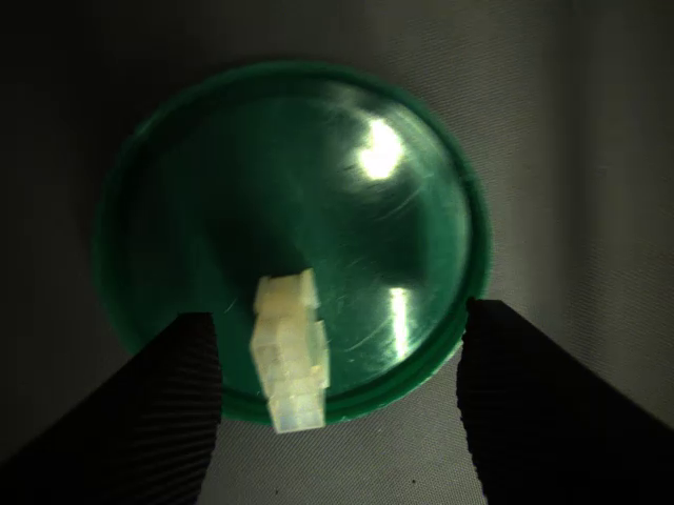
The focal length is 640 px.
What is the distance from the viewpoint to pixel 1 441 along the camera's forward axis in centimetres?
19.3

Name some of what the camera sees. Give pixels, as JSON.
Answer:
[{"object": "lid", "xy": [158, 189]}, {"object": "terminal", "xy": [288, 349]}]

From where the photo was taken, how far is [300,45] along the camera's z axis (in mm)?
154
